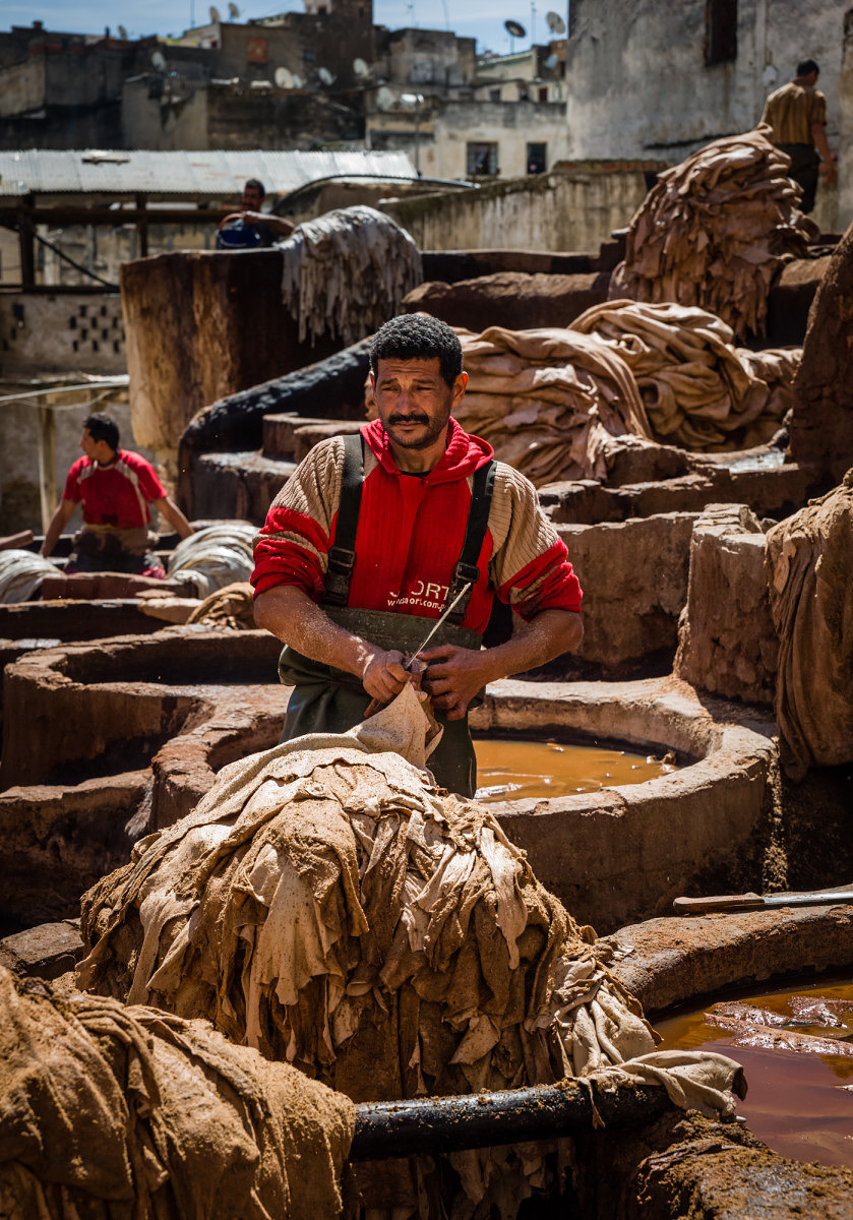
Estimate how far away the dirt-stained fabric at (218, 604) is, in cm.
732.0
